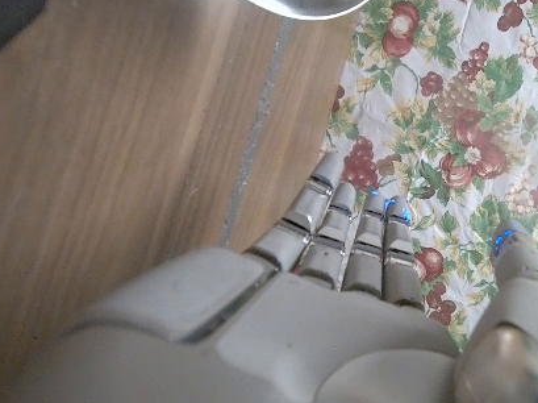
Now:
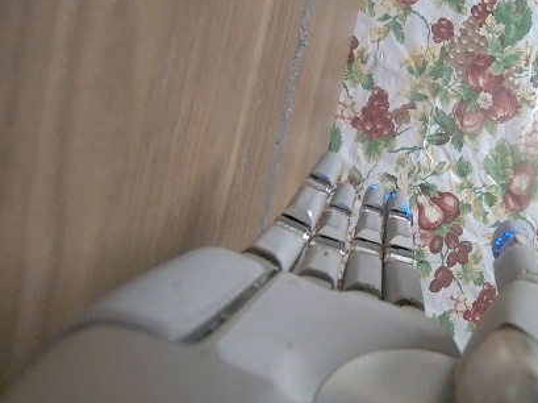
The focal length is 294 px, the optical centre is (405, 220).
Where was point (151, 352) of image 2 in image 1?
on the gripper
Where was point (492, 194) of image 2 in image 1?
[478, 252]
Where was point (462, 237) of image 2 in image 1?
[445, 296]
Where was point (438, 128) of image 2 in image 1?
[423, 181]
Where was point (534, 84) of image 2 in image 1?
[524, 142]
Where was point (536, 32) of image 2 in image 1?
[526, 90]
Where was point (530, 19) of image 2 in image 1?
[521, 77]
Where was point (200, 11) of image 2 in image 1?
[78, 128]
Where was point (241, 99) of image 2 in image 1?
[161, 198]
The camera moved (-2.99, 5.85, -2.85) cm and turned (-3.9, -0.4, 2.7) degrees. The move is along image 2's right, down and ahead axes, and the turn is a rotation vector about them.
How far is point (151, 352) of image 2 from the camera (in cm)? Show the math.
Match in image 1: it moves with the camera, so can't triangulate
Depth by eye: about 5.1 cm
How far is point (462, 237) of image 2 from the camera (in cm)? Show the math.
Match in image 1: (445, 296)
Lens distortion: small, but non-square pixels can throw off triangulation
Depth by eye: about 59.4 cm
